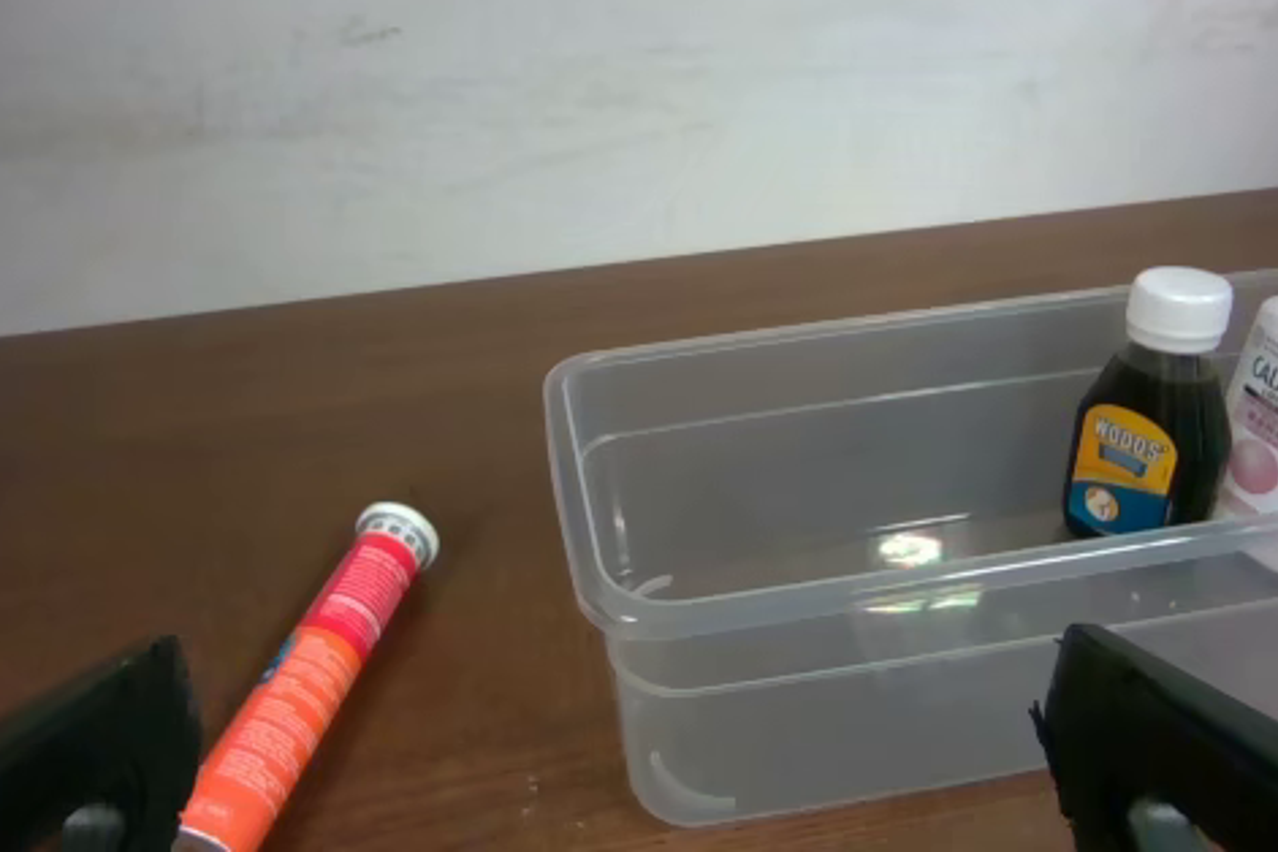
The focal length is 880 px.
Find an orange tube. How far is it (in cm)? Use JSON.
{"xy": [250, 771], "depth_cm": 25.9}
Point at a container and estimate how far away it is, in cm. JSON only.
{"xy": [769, 557], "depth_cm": 36.4}
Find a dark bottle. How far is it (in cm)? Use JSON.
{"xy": [1149, 457], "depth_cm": 31.8}
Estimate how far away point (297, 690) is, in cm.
28.5
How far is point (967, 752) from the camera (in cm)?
26.2
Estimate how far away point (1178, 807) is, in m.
0.074
